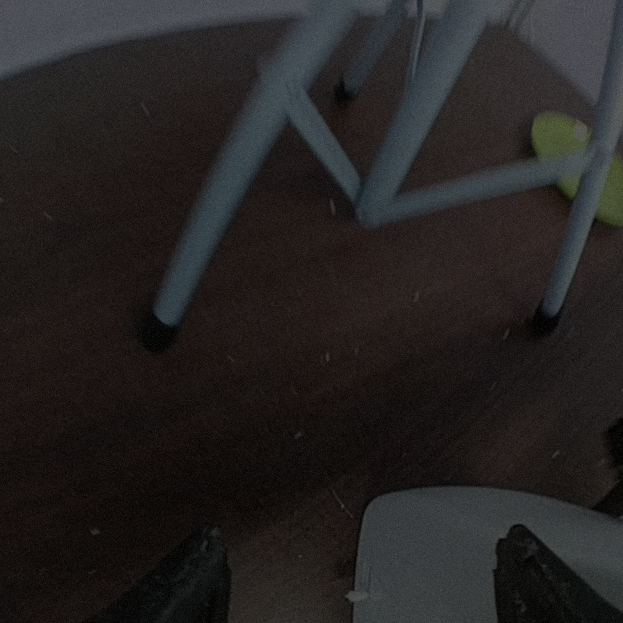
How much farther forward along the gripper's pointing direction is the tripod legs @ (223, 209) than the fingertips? The along-axis distance from the fingertips to the tripod legs @ (223, 209) works out to 10.4 cm.
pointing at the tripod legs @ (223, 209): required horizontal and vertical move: You point straight at the tripod legs @ (223, 209) after moving 5.5 cm left and 6.1 cm up.
